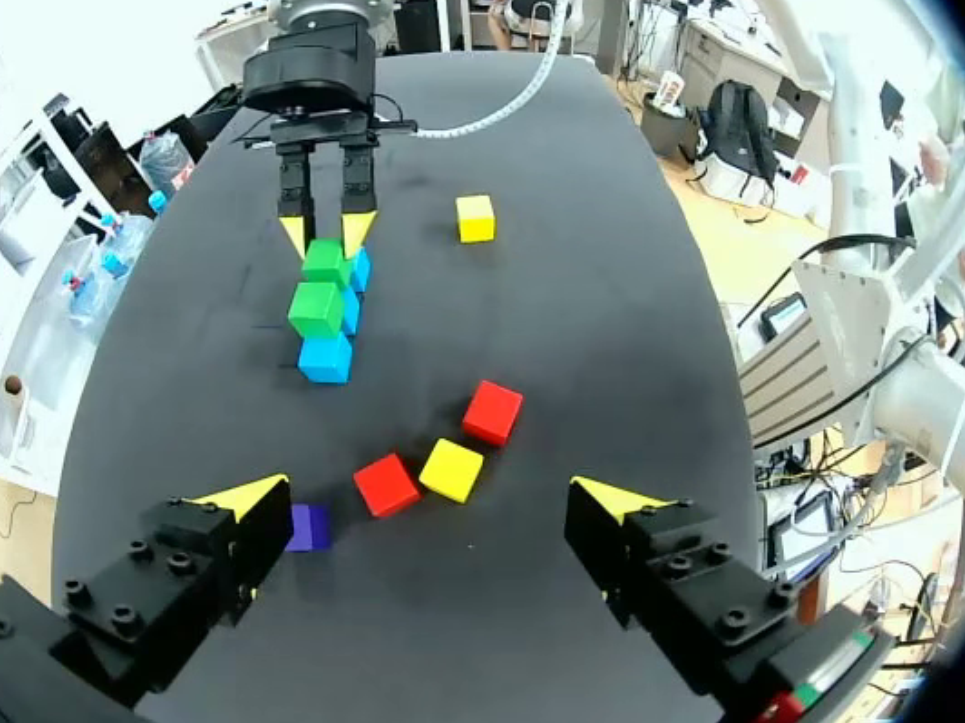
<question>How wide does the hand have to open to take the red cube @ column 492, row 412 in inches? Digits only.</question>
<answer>1.2</answer>
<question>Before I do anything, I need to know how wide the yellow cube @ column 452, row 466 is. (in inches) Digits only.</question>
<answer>1.2</answer>
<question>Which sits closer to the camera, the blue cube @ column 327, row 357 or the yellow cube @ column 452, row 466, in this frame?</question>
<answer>yellow cube</answer>
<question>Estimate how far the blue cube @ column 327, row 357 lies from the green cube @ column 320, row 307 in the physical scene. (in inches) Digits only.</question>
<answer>1.5</answer>
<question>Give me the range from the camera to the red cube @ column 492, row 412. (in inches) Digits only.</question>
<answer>9.3</answer>
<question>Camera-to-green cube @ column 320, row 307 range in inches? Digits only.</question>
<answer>9.9</answer>
